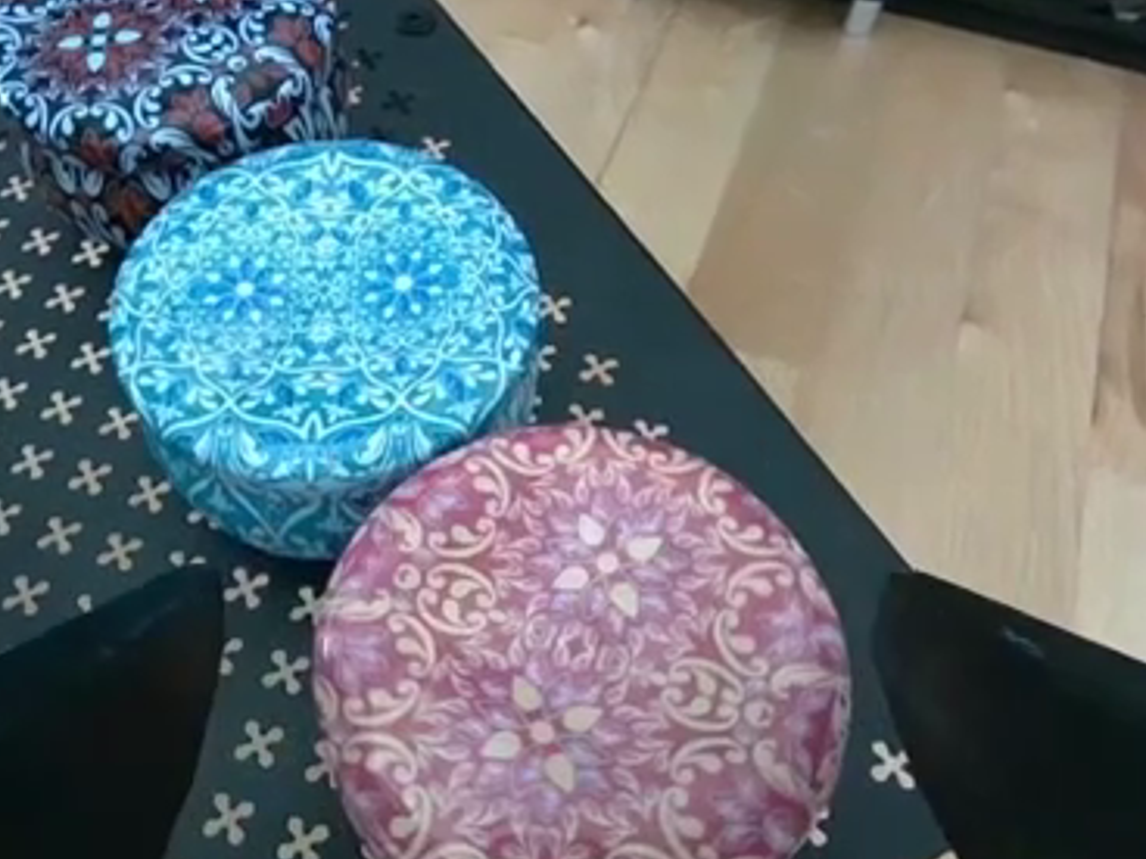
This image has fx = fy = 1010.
- Is the width of the blue tin @ (325, 328) above 1.3 inches? True or false?
- True
- depth from camera for the blue tin @ (325, 328)
In inches, please.
- 5.6 inches
- Which is at a greater distance from the camera, the pink tin @ (583, 683) or the purple tin @ (163, 38)?
- The purple tin
- Report the point-to-point distance between the purple tin @ (163, 38) and the blue tin @ (325, 328). In inches, please.
- 2.5 inches
